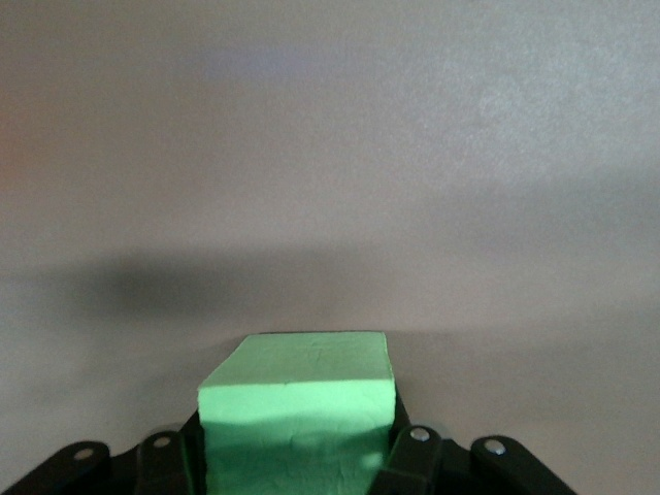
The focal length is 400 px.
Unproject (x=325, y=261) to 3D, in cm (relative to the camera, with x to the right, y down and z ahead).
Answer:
(-0.3, 0.5, 17.1)

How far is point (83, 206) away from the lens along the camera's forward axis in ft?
0.585

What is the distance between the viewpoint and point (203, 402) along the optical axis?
12.0 cm

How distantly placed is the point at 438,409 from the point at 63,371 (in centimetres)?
17.9

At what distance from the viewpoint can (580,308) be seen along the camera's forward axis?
166 mm

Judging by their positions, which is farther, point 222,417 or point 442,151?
point 442,151

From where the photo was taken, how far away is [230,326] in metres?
0.180

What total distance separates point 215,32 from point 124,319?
133 millimetres

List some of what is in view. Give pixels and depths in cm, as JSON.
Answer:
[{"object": "small matte green foam cube", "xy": [300, 407], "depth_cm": 11.9}]

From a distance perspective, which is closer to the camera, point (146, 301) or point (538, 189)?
point (538, 189)

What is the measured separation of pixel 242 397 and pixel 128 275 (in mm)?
96

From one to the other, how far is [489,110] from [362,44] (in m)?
0.057

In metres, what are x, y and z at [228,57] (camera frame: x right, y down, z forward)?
(-0.043, -0.079, 0.163)

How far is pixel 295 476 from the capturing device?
12.0 cm

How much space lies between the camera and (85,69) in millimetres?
169

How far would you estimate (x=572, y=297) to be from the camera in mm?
165

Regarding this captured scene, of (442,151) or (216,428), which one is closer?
(216,428)

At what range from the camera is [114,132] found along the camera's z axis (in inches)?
6.77
